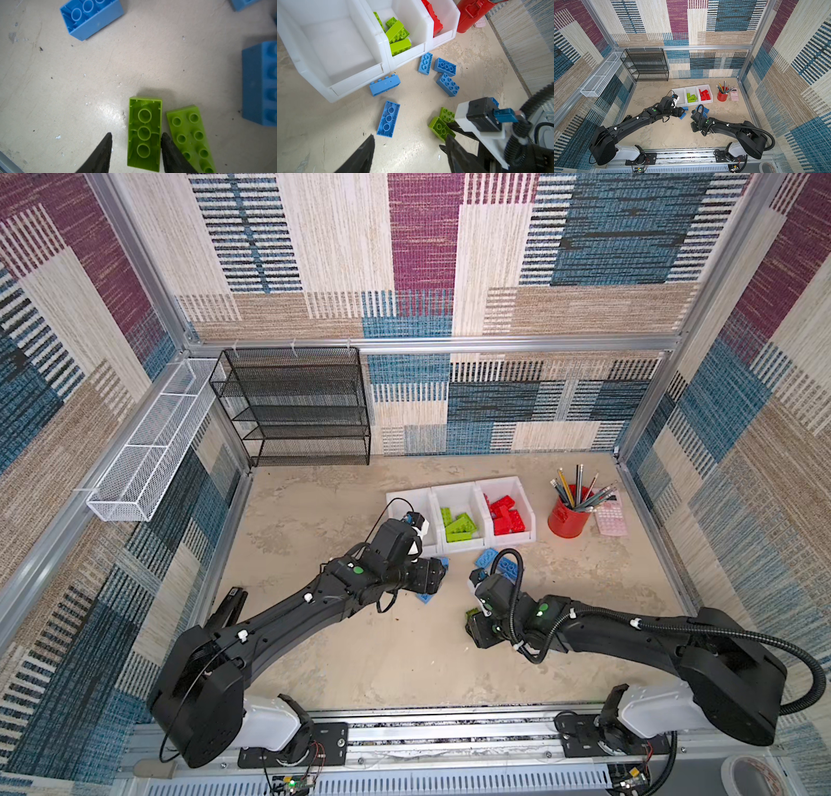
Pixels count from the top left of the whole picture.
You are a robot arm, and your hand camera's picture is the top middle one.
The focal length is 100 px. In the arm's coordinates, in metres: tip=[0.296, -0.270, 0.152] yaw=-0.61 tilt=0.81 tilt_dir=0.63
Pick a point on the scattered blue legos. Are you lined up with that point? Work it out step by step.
Scattered blue legos: at (388, 119)
Where the gripper would land, going straight down: (390, 126)
Error right in the picture ≈ -0.005 m
Error up in the picture ≈ 0.015 m
Picture right, in the arm's axes = (cos(yaw), sin(yaw)) = (cos(-0.61), sin(-0.61)) = (0.820, -0.573)
Picture up, in the arm's axes = (-sin(yaw), cos(yaw)) = (0.573, 0.820)
Move = error right × picture right + error up × picture up = -0.005 × (0.820, -0.573) + 0.015 × (0.573, 0.820) = (0.004, 0.015) m
Goal = tip + move = (0.296, -0.270) + (0.004, 0.015) = (0.300, -0.255) m
Length of the move = √(0.004² + 0.015²) = 0.016 m
Lined up (within 0.02 m)? 0.016 < 0.02, so yes
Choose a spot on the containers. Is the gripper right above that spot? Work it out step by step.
Containers: at (407, 57)
Where the gripper would land, going straight down: (390, 126)
Error right in the picture ≈ 0.029 m
Error up in the picture ≈ 0.142 m
Picture right, in the arm's axes = (cos(yaw), sin(yaw)) = (cos(-0.61), sin(-0.61)) = (0.820, -0.573)
Picture up, in the arm's axes = (-sin(yaw), cos(yaw)) = (0.573, 0.820)
Move = error right × picture right + error up × picture up = 0.029 × (0.820, -0.573) + 0.142 × (0.573, 0.820) = (0.105, 0.100) m
Goal = tip + move = (0.296, -0.270) + (0.105, 0.100) = (0.401, -0.170) m
Length of the move = √(0.105² + 0.100²) = 0.145 m
Lined up (within 0.02 m)? 0.145 ≥ 0.02, so no
